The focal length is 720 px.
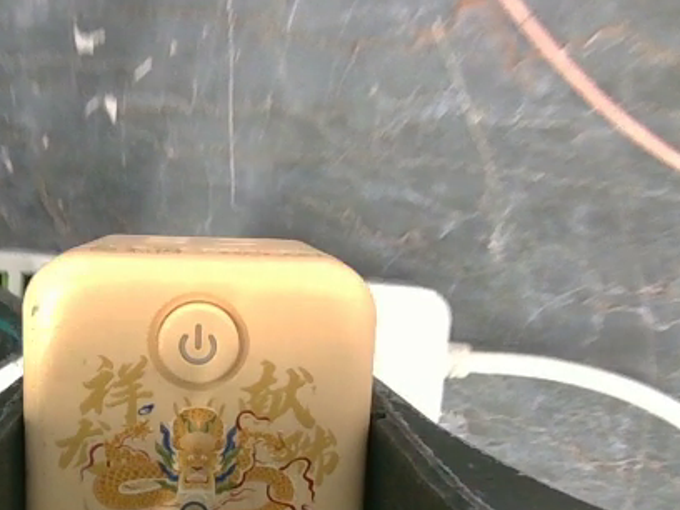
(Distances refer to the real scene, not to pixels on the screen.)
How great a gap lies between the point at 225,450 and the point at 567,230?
19.0 cm

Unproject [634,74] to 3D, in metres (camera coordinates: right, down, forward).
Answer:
(0.098, -0.061, 0.272)

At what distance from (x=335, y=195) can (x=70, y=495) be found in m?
0.169

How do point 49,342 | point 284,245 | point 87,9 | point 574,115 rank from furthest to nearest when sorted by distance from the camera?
point 574,115 → point 87,9 → point 284,245 → point 49,342

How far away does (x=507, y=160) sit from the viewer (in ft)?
0.877

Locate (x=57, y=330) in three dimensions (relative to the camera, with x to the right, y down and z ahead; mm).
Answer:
(-43, 12, 105)

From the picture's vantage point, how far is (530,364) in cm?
26.1

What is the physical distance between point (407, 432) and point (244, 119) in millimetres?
169

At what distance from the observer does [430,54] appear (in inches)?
10.38

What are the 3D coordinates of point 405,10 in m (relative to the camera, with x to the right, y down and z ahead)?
(0.021, -0.084, 0.263)

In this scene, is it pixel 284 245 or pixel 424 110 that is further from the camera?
pixel 424 110

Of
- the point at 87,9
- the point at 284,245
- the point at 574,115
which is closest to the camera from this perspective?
the point at 284,245

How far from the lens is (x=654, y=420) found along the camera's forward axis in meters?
0.274

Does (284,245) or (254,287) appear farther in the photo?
(284,245)

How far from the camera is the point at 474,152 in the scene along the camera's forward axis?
0.266 meters

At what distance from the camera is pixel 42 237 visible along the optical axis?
0.246 metres

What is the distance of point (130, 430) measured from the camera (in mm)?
107

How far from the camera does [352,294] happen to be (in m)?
0.114

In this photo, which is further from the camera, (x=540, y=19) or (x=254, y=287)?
(x=540, y=19)

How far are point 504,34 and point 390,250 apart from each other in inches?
3.28

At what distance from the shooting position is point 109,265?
107 mm

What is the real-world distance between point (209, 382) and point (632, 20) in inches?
8.82

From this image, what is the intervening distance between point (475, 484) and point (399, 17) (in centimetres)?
20.3
